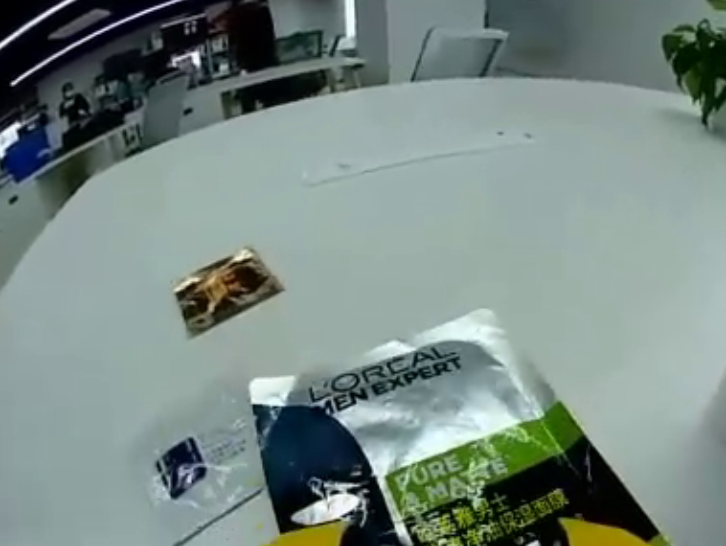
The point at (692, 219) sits 26 centimeters from the camera.
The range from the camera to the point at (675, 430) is 12 centimeters.
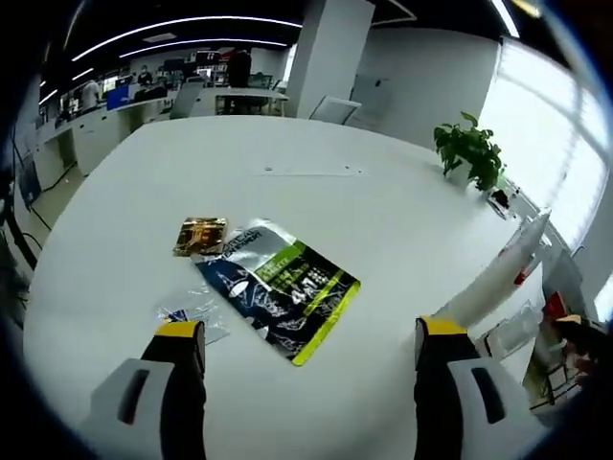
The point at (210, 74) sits 313 centimeters from the camera.
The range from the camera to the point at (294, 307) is 19 centimeters.
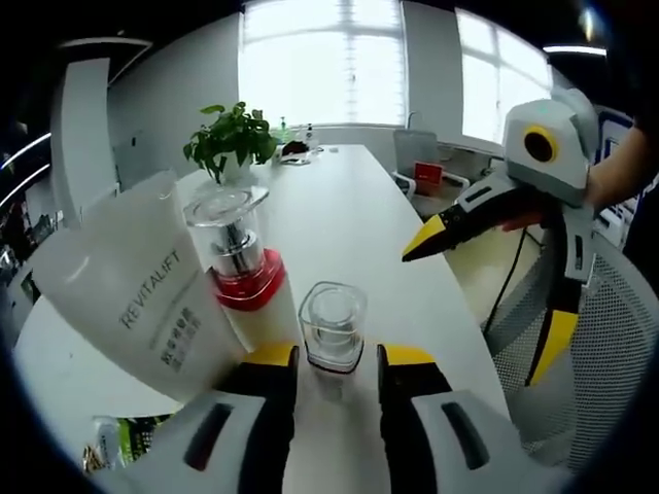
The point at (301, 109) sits 194 centimeters from the camera.
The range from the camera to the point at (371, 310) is 24 centimeters.
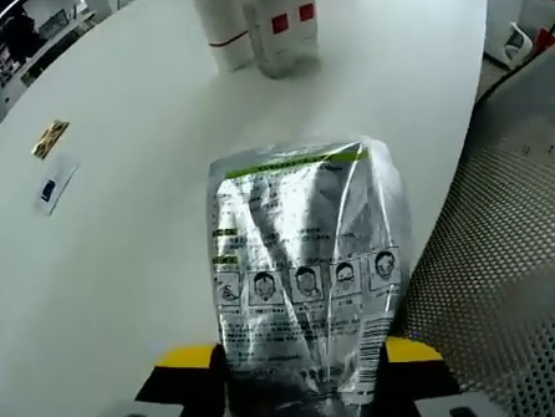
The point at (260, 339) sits 11 centimeters from the camera.
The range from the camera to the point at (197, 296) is 14 centimeters.
